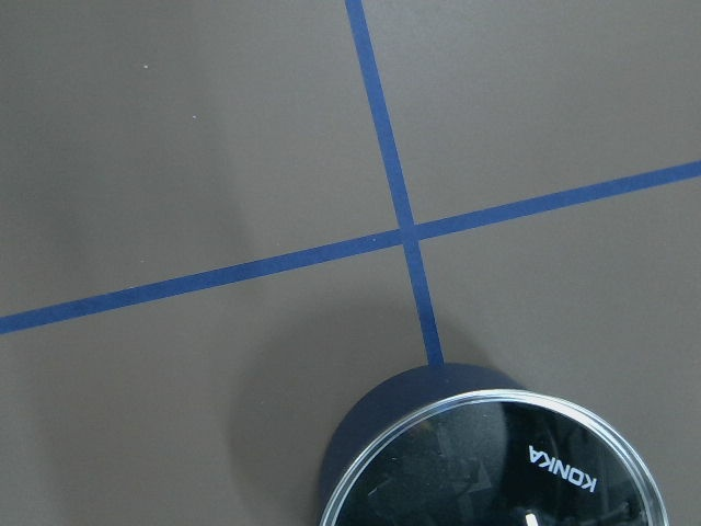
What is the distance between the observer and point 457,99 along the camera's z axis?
32.2 cm

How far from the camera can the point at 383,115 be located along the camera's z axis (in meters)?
0.32

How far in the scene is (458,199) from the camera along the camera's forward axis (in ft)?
1.07

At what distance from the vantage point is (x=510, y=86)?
32.4cm

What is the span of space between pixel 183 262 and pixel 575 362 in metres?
0.26

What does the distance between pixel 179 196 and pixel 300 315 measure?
104 mm

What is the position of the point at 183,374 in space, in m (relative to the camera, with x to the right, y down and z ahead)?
(-0.104, 0.068, 0.316)

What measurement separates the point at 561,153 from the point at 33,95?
0.33m

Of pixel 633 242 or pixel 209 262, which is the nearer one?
pixel 209 262

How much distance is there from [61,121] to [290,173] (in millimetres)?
140

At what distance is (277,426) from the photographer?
32.1 centimetres

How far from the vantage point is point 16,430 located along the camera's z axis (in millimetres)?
309

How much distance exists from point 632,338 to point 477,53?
213 millimetres

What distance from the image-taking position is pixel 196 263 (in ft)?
1.03

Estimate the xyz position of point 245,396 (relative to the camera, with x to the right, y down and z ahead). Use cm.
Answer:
(-6.6, 8.2, 31.9)

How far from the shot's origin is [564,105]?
1.075ft

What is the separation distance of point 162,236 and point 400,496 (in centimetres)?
21.5

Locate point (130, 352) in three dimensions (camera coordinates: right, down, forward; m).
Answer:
(-0.135, 0.054, 0.313)

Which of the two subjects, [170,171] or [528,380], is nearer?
[170,171]

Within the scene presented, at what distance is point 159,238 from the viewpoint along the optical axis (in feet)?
1.02
